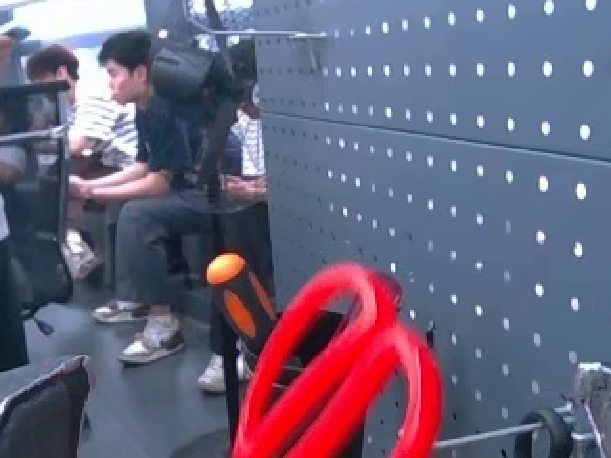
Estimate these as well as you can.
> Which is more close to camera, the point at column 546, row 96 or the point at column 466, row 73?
the point at column 546, row 96
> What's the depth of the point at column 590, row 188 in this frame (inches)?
12.7 in
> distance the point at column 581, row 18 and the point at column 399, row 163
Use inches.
6.8 in
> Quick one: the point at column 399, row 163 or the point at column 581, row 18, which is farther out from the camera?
the point at column 399, row 163
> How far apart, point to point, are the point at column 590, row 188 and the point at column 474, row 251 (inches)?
3.7 in
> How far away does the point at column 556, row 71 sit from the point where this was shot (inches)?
13.1 in
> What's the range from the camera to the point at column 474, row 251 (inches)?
16.0 in
